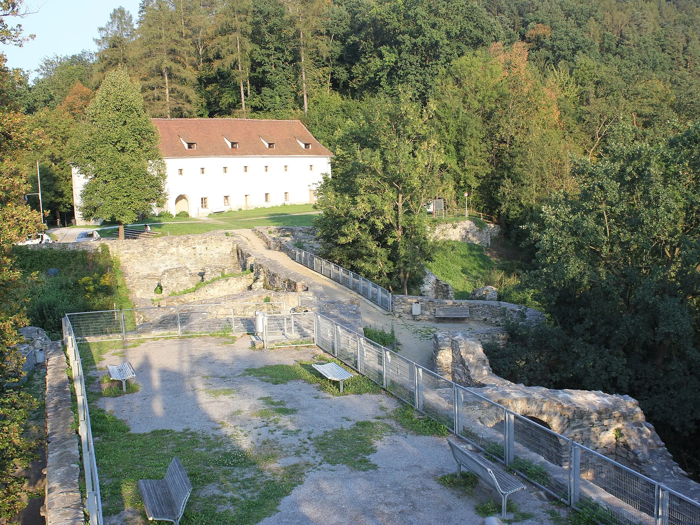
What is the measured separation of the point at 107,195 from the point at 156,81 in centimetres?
2811

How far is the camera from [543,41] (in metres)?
75.6

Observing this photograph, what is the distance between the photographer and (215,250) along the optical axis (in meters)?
34.6

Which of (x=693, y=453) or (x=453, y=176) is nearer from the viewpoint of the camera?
(x=693, y=453)

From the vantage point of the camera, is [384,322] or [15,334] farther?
[384,322]

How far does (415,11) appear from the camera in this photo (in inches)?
2349

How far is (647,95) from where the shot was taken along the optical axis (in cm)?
5599

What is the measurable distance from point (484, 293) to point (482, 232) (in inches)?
791

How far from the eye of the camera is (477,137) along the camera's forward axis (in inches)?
1946

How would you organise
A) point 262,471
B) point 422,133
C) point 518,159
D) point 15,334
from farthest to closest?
point 518,159
point 422,133
point 15,334
point 262,471

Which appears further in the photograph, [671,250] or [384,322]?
[384,322]

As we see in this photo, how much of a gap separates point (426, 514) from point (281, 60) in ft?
206

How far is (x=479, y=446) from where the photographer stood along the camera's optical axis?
969 cm

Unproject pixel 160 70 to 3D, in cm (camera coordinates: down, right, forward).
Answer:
(-1927, -1902, 6016)

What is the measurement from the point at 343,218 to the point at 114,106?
53.7 feet

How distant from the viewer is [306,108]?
215 ft

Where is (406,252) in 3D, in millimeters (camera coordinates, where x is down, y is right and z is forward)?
(-419, 2476, 26275)

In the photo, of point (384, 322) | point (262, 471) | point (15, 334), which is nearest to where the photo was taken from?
point (262, 471)

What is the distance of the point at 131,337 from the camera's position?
17.8m

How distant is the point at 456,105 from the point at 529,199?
1133 centimetres

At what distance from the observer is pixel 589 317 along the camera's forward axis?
59.9 ft

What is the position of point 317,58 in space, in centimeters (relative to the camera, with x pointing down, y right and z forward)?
(-2330, -376, 6865)

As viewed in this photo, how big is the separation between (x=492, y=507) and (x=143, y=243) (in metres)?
29.0
